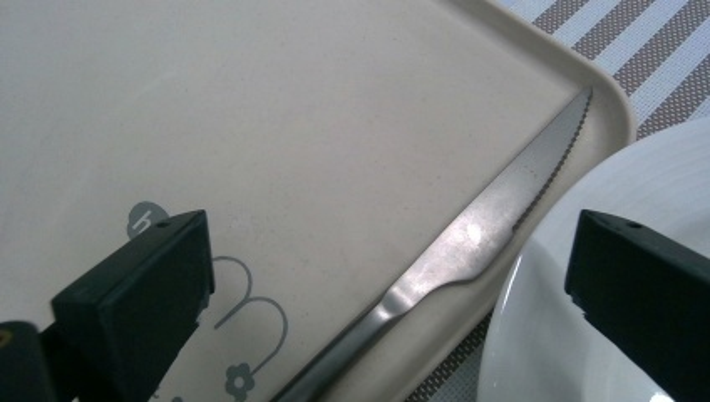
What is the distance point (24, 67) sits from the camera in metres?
0.19

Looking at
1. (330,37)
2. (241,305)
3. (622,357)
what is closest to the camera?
(622,357)

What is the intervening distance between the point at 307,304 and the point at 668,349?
0.10 m

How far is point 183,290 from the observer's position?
0.255ft

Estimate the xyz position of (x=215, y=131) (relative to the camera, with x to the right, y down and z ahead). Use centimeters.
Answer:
(-6.4, -3.2, 16.8)

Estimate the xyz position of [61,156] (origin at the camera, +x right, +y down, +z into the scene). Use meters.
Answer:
(-0.139, -0.021, 0.171)

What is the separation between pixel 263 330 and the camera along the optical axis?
0.14m

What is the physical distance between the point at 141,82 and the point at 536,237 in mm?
191

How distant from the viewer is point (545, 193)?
14.5 cm

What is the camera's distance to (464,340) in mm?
132

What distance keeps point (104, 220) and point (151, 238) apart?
10.6 cm

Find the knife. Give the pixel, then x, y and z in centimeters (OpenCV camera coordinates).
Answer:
(468, 243), at (4.3, 1.6, 13.9)

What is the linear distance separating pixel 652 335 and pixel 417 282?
0.244 feet

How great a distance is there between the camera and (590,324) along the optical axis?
0.324ft

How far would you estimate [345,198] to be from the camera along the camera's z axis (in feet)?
0.50

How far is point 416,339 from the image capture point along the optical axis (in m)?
0.13

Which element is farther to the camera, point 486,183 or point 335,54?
point 335,54

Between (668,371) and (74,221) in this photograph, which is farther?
(74,221)
